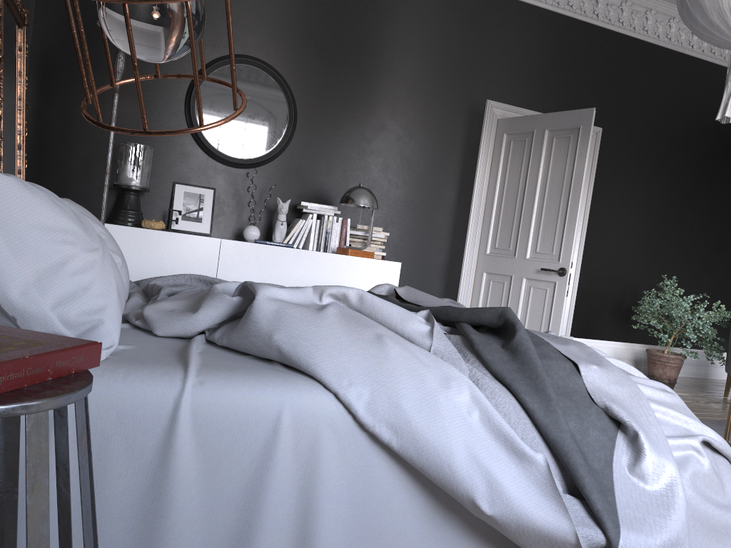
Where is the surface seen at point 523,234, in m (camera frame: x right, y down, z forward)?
(1.44, -0.48, 5.76)

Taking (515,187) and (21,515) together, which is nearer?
(21,515)

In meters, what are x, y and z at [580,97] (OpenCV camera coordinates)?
(2.19, -1.93, 6.44)

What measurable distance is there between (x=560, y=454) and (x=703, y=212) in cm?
650

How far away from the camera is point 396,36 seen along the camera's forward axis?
568 centimetres

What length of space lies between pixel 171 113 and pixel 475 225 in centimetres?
295

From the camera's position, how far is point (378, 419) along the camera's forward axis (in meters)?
1.69

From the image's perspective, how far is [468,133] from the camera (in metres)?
6.04

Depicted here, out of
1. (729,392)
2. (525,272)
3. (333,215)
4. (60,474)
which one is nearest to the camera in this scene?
(60,474)

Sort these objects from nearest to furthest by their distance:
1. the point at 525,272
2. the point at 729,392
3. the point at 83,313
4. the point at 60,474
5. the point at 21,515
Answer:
the point at 60,474 → the point at 21,515 → the point at 83,313 → the point at 525,272 → the point at 729,392

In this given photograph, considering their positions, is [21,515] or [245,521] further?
[245,521]

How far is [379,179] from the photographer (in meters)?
5.76

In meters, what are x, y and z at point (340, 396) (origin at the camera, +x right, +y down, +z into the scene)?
(-0.07, 0.29, 1.68)

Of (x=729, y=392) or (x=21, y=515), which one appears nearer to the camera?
(x=21, y=515)

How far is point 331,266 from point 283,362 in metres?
3.23

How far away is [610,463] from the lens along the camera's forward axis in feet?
5.93

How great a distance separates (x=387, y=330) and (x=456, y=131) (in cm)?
443

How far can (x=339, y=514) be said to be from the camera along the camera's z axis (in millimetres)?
1717

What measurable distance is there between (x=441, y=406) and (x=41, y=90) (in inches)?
173

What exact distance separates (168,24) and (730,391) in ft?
24.2

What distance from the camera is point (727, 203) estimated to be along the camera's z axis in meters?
7.30

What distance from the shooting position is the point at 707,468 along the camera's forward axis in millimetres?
1897

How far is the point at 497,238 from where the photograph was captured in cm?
603
